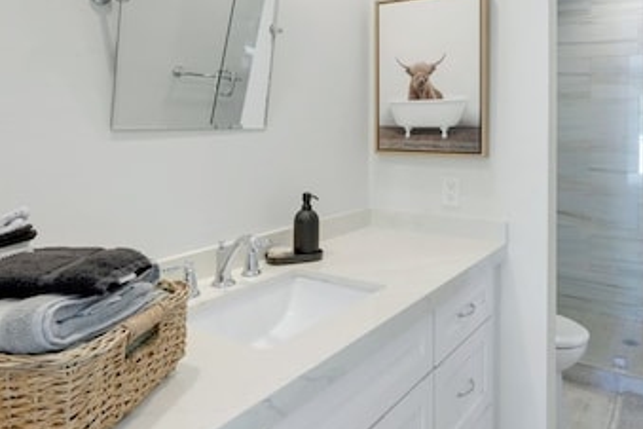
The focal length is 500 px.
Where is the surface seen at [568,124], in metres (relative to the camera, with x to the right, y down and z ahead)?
(1.64, -0.59, 3.08)

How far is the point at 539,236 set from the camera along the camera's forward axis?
1638mm

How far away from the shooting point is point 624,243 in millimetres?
3000

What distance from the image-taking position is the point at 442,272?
1.42 metres

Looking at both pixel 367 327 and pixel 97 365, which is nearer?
pixel 97 365

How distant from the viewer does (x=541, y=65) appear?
155 cm

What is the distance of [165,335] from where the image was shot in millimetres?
873

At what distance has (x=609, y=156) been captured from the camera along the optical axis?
116 inches

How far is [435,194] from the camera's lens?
1884 millimetres

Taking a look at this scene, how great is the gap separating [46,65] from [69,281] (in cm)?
61

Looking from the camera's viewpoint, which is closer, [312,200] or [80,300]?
[80,300]

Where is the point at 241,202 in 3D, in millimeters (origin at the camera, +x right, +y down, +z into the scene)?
(-234, -47, 1576)

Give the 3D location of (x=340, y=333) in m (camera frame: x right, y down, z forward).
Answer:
(0.05, 0.23, 1.05)

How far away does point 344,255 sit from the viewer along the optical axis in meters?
1.67

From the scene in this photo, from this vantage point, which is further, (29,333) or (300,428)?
(300,428)

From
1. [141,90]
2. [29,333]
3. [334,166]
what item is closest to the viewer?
[29,333]

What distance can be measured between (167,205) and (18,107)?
42 centimetres

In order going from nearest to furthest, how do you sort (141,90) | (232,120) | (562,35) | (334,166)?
(141,90), (232,120), (334,166), (562,35)

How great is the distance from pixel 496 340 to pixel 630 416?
110 cm

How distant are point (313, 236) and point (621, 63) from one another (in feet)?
8.12

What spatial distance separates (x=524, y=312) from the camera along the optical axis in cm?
171

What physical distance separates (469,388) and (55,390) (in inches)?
48.2

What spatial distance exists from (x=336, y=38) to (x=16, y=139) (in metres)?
1.12
